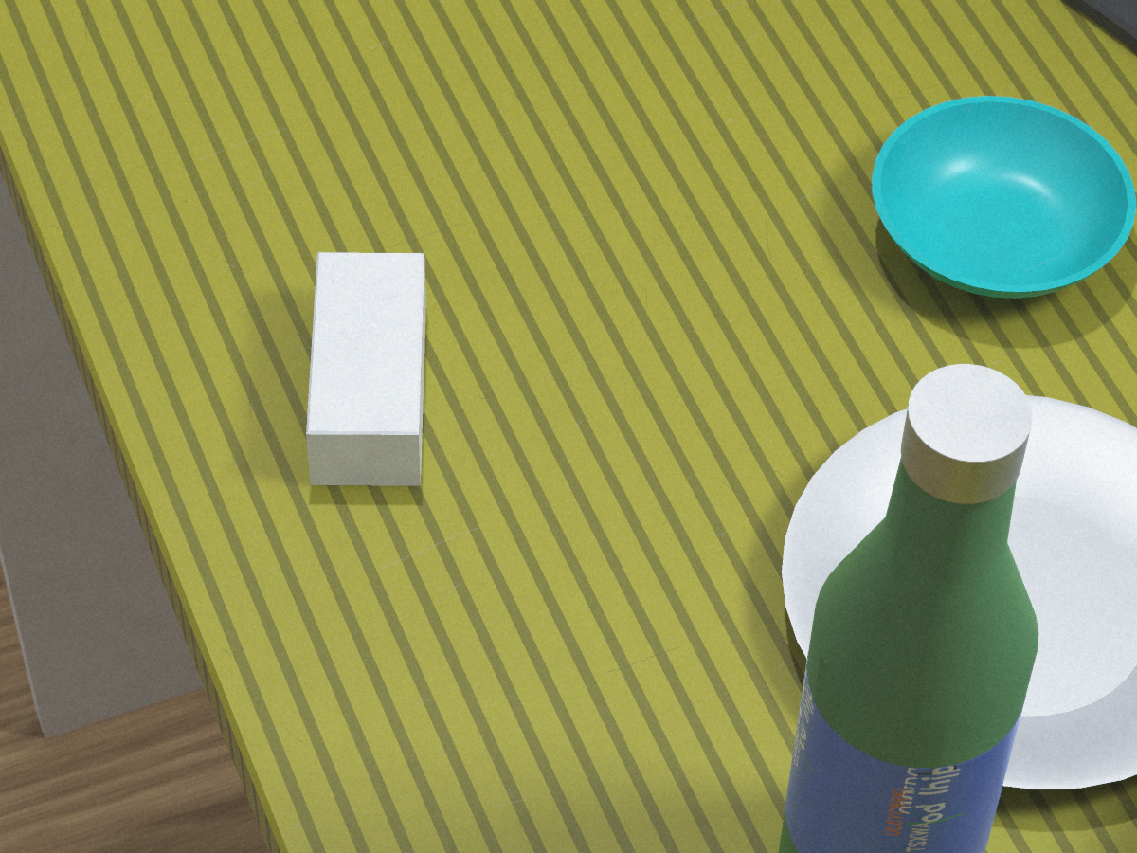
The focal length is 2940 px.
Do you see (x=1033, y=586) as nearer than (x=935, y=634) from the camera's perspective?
No

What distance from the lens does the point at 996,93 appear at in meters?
1.099

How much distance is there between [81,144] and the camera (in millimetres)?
1074

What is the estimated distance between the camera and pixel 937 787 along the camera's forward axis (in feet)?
2.604

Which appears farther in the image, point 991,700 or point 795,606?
point 795,606

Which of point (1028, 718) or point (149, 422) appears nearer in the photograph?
point (1028, 718)

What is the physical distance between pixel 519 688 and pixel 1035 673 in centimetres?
16.4

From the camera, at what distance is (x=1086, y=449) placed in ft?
3.219

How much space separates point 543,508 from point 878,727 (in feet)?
0.747

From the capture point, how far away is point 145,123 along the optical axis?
1081 mm

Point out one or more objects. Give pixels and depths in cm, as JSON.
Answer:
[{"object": "box", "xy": [367, 370], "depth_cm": 97.5}]

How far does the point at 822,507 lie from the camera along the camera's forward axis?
0.962 m

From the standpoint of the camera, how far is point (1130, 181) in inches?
40.92

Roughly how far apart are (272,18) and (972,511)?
482mm

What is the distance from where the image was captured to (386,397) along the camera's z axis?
968mm

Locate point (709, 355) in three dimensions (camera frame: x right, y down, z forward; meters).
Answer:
(0.049, -0.024, 1.019)

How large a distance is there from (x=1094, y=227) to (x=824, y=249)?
0.314ft

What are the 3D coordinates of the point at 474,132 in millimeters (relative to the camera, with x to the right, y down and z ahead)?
(-35, -108, 1082)
